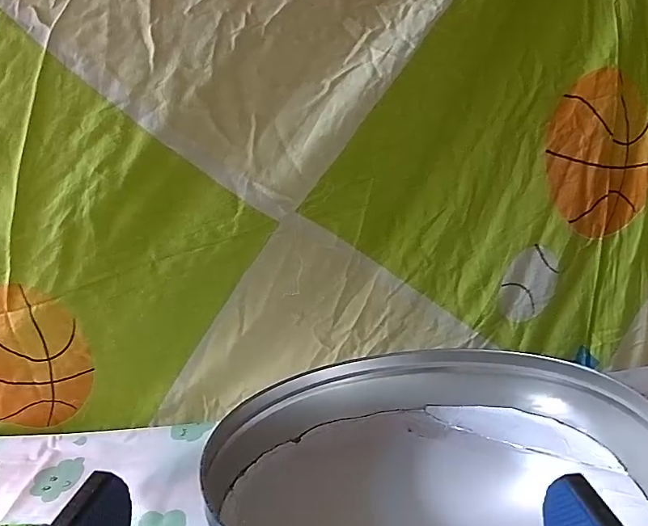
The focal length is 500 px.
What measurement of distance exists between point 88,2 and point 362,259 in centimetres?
31.8

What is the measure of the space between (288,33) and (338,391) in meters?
0.279

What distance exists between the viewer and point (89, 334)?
1.247ft

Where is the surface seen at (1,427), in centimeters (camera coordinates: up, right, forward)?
(-15.0, -32.1, 39.4)

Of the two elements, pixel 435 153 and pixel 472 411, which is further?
pixel 435 153

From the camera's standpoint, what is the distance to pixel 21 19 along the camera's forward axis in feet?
1.052

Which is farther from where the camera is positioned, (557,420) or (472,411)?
(472,411)

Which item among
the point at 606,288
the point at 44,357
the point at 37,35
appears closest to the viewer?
the point at 37,35

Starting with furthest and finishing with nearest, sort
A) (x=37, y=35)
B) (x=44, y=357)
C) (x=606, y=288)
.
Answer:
(x=606, y=288)
(x=44, y=357)
(x=37, y=35)

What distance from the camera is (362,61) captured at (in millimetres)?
365

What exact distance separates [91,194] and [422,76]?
0.273 m

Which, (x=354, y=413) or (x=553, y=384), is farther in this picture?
(x=354, y=413)

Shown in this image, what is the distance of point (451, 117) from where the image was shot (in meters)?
0.399

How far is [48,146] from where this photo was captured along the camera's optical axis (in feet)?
1.121

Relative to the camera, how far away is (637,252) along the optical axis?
16.67 inches

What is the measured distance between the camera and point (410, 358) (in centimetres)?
37.9

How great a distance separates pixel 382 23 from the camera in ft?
1.194

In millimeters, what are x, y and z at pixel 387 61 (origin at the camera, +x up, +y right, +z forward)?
(159, 48, 364)

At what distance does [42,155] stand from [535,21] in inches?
17.05

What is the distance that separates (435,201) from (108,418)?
1.155 feet

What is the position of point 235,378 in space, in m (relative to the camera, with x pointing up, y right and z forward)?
(-0.101, -0.078, 0.425)

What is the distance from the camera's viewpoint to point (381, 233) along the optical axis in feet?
1.355

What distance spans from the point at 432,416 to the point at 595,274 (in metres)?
0.215
